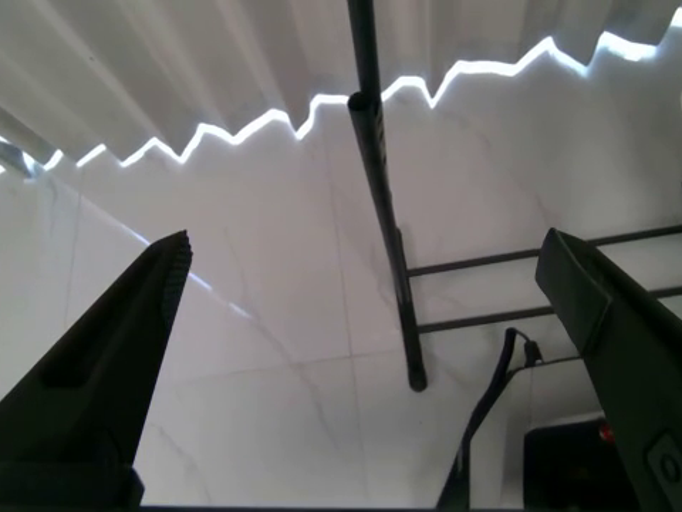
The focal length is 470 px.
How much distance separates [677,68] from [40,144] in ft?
5.821

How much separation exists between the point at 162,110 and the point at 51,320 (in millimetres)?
648

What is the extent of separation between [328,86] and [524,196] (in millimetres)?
606

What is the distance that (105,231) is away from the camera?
128.9 centimetres

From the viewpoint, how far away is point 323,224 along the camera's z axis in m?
1.209

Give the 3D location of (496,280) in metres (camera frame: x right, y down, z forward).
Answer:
(0.368, 0.060, 1.096)

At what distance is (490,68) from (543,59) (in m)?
0.142

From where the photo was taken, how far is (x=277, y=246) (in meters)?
1.204

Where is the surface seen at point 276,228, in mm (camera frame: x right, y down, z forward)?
(-172, -72, 1222)

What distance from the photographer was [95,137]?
4.254ft

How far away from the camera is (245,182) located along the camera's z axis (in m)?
1.285

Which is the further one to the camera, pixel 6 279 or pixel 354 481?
pixel 6 279

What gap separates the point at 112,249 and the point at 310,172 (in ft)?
1.949

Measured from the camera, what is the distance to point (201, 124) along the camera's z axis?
4.416 feet

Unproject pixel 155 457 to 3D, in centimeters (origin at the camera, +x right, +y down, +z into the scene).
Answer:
(-43.5, 47.4, 105.6)

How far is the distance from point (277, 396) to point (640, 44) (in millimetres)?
1309

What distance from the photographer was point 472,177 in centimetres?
119.8

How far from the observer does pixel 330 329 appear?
1105 mm

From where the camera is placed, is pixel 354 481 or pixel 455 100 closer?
pixel 354 481

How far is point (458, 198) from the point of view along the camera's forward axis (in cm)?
118.4
